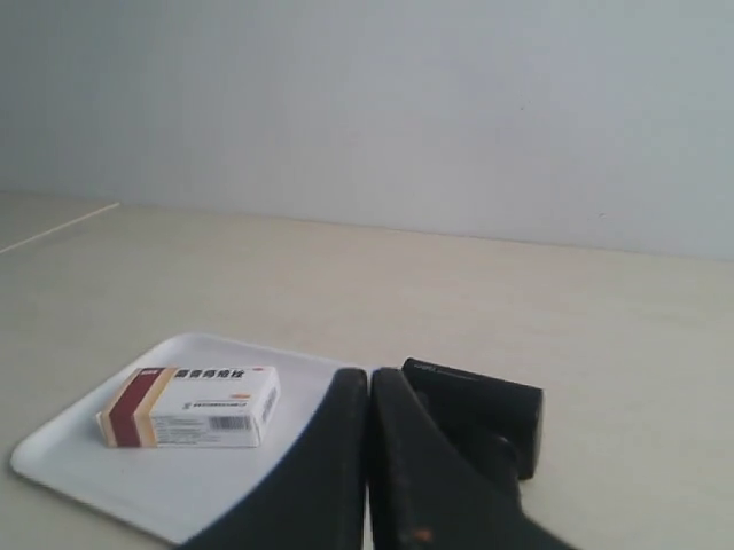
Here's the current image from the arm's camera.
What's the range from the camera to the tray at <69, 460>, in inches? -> It's 17.3 inches away.
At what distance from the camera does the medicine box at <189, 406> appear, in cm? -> The medicine box at <189, 406> sits about 43.1 centimetres away.
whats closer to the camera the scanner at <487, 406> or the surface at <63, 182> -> The nearer one is the scanner at <487, 406>.
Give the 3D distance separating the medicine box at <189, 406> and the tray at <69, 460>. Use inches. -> Close to 4.1 inches.
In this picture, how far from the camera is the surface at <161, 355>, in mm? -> Maybe 561 millimetres.
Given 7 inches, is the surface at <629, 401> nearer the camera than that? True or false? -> false
